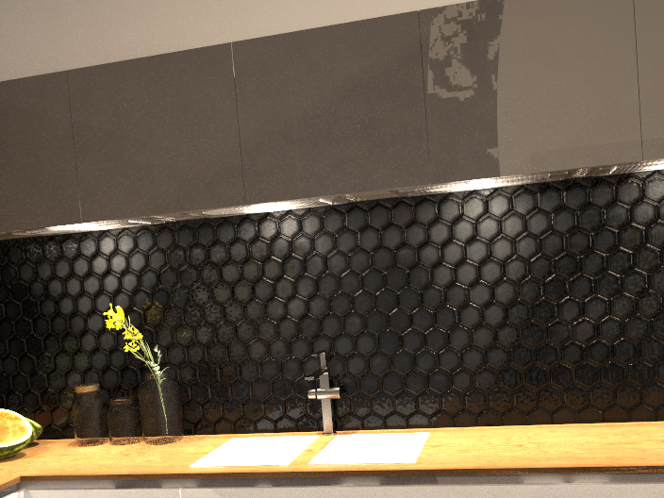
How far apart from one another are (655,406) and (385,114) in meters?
1.31

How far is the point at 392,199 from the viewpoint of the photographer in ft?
9.81

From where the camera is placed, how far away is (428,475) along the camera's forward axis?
2.38m

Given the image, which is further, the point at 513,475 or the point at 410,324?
the point at 410,324

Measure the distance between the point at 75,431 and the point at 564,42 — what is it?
216 cm

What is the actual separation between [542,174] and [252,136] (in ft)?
3.01

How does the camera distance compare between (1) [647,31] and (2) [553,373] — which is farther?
(2) [553,373]

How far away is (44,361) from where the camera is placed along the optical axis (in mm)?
3286

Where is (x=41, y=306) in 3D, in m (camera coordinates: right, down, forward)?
(-1.17, 0.23, 3.29)

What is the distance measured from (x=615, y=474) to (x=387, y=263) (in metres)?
1.08

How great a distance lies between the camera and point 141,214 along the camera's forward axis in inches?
111

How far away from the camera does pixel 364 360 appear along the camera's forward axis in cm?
301

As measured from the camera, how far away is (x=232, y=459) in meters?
2.98

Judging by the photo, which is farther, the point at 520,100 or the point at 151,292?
the point at 151,292

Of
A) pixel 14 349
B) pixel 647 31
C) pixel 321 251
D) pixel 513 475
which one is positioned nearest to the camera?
pixel 513 475

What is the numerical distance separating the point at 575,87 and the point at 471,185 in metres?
0.43

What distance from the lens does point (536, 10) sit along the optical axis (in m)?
2.56

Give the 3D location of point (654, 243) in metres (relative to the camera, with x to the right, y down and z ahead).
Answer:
(1.05, -0.01, 2.81)

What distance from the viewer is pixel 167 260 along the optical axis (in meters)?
3.17

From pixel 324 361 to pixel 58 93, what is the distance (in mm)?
1320

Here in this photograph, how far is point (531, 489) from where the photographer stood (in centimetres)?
230

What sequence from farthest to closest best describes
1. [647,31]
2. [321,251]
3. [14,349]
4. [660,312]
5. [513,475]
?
[14,349], [321,251], [660,312], [647,31], [513,475]

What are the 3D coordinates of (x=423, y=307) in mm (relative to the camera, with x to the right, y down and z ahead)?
(323, 206, 2963)
